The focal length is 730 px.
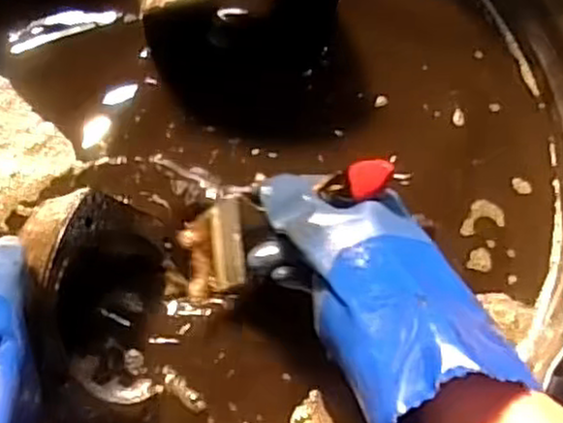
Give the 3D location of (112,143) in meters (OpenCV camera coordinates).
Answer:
(-0.140, -0.057, 0.583)

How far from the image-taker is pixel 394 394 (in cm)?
35.8

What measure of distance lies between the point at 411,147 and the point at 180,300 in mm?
228

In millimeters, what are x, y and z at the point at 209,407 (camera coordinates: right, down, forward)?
(-54, 140, 524)

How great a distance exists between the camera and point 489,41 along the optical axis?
65.1cm

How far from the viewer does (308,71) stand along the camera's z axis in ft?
2.042

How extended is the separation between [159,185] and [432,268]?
0.247 metres

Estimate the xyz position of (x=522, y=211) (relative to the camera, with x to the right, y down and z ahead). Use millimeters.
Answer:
(188, -1, 604)

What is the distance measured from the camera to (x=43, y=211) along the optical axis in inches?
20.33

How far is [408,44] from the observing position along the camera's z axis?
2.109 ft

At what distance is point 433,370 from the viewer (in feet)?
1.148

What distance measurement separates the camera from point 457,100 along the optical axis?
2.056 feet

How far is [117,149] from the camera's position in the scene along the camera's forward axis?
0.582 meters

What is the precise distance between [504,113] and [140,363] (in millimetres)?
362

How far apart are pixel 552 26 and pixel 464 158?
123 mm

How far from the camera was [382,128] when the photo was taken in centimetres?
62.0
